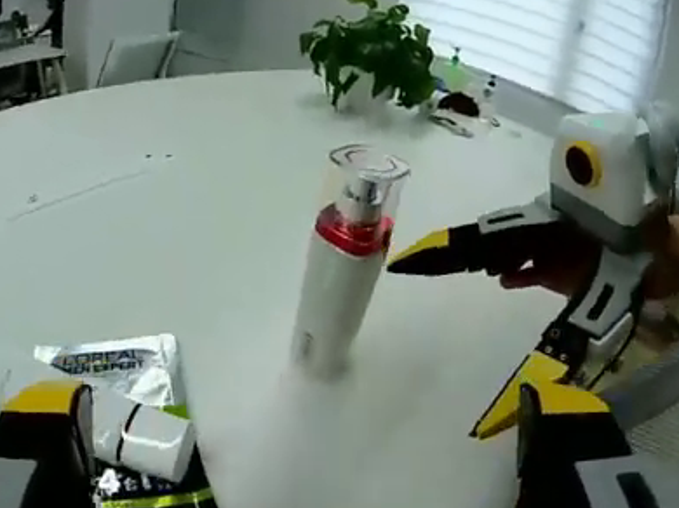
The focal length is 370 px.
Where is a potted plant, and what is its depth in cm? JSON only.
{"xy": [380, 54], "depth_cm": 82.3}
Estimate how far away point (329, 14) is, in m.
2.40
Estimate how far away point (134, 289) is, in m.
0.31
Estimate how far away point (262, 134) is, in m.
0.71
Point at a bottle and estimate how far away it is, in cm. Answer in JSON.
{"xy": [354, 225], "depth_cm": 20.0}
